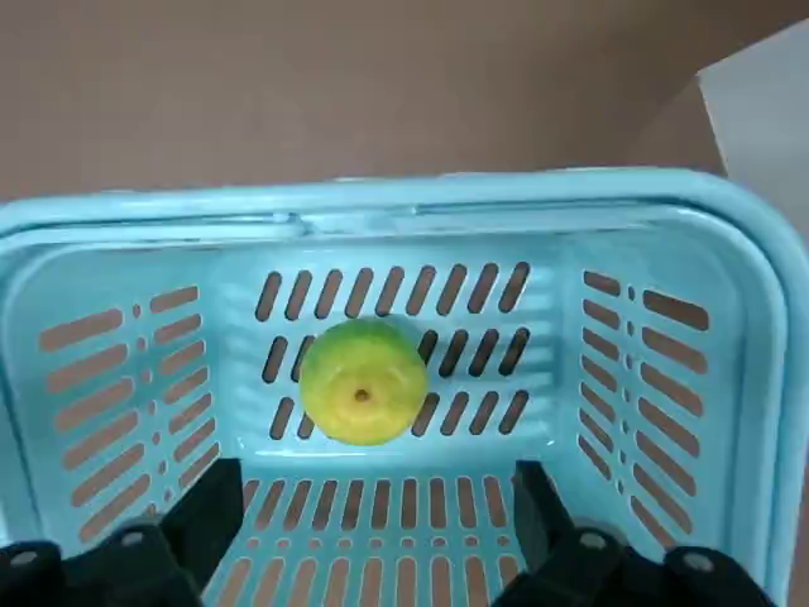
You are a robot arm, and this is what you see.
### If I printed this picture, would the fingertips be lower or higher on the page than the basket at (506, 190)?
lower

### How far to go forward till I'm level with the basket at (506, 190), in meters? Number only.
0.013

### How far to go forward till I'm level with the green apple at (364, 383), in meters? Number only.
0.138

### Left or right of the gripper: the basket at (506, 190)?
right

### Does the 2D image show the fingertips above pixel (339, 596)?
yes

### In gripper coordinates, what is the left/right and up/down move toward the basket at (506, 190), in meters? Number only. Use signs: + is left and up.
(-0.040, 0.088)

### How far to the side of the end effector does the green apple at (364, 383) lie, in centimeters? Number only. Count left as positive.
1.9

